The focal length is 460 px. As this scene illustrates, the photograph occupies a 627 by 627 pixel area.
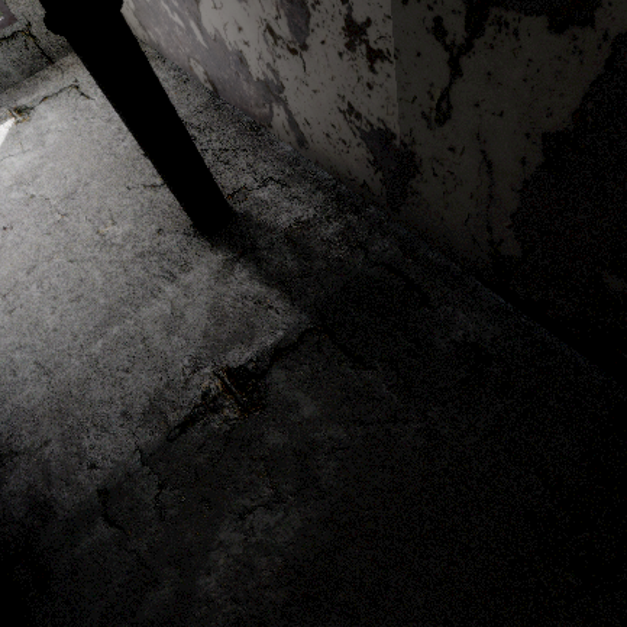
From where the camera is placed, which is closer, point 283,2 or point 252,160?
point 283,2

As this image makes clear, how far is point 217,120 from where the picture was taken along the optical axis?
806 cm

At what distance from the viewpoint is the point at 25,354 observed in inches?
259

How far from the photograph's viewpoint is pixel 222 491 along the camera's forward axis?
5.21 metres

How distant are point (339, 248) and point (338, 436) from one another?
2471 mm

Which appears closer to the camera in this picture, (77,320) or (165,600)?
(165,600)

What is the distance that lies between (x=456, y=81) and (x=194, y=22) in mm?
5254

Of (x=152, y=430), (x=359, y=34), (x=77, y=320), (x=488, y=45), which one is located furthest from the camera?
(x=77, y=320)

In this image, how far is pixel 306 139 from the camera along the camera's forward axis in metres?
6.70

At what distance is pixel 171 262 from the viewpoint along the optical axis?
22.2 feet

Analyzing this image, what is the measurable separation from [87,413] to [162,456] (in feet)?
3.96

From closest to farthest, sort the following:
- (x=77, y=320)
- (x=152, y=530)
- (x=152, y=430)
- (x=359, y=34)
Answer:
(x=359, y=34) → (x=152, y=530) → (x=152, y=430) → (x=77, y=320)

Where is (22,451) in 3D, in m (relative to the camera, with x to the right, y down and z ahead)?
(-3.41, 1.57, 5.93)

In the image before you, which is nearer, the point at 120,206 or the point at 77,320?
the point at 77,320

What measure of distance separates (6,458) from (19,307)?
216 cm

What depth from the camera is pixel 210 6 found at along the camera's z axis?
6.08 metres

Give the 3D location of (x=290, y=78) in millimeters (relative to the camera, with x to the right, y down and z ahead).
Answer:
(-298, -3073, 5749)

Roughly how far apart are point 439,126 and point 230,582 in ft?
15.6

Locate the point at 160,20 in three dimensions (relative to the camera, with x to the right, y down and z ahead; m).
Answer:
(-2.80, -5.37, 8.09)

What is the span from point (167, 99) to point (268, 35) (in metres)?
1.51

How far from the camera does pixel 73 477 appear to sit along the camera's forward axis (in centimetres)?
564

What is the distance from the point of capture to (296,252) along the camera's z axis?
640 centimetres

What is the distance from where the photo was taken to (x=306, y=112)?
606 cm
